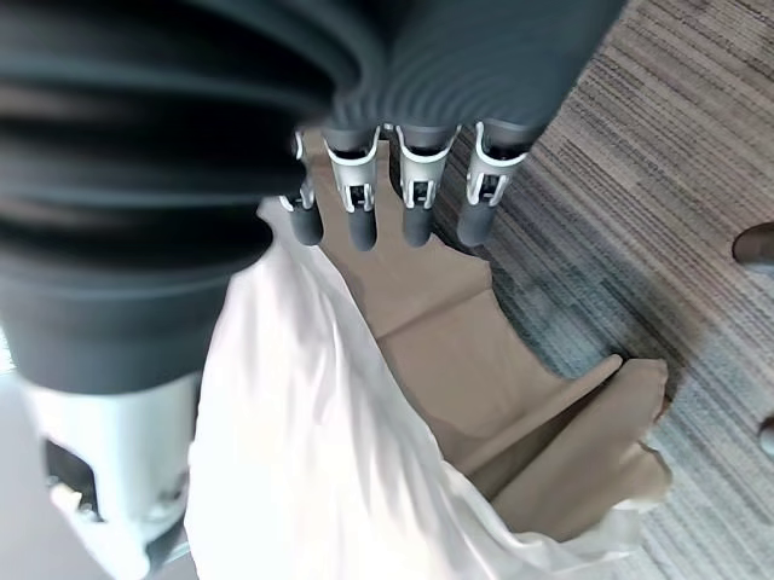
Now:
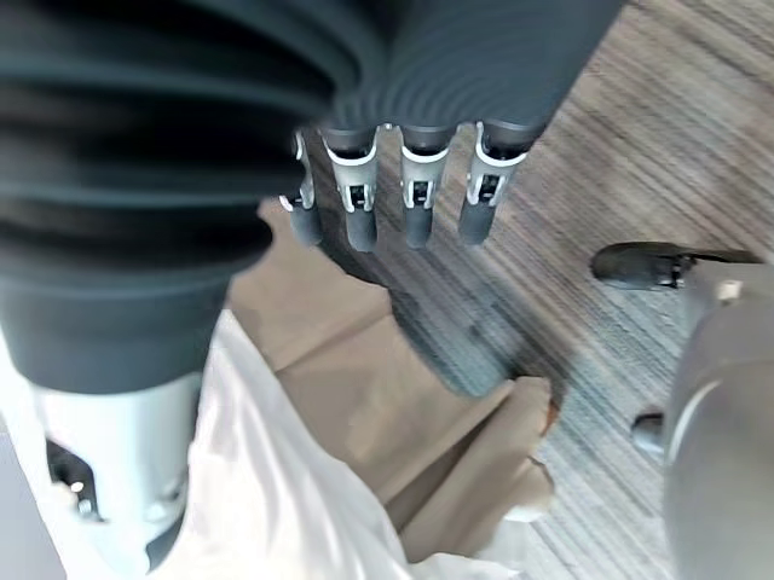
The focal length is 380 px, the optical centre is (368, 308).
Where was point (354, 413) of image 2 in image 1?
[451, 383]
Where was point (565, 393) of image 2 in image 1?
[681, 382]
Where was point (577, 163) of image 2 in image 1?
[724, 121]
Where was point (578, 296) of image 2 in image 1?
[711, 275]
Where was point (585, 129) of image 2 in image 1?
[738, 82]
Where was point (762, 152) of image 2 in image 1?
out of view
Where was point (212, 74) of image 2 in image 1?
on the gripper
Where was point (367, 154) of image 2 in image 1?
on the gripper
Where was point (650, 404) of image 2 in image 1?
out of view
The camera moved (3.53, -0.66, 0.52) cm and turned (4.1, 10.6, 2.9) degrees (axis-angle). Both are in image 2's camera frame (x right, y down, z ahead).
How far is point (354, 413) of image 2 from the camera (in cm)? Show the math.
Match in image 1: (451, 383)
Lens distortion: small
Without the rotation = (451, 383) rotated by (-4.1, -10.6, -2.9) degrees = (384, 407)
Shift in x = 384 - 354 = 30 px
Pixels from centre = 384 - 368 = 16 px
Depth = (focal length · move right - pixels from centre · move ahead) / shift = (380 · 3.53 - 16 · 0.52) / 30 = (1341.4 - 8.32) / 30 = 1333.08 / 30 = 44.4 cm
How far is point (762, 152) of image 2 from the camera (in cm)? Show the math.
Match in image 1: out of view, so can't triangulate
Depth ≈ 44.9 cm
